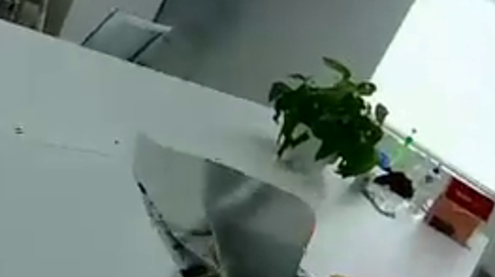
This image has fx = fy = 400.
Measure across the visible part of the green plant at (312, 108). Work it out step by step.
Real span ≈ 36.8 cm
Edges: (270, 95), (383, 132)
Span in pixels = √((383 - 270)² + (132 - 95)²) = 119 px
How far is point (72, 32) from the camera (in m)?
2.663
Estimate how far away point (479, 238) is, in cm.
160.5
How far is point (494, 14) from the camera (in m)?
2.420
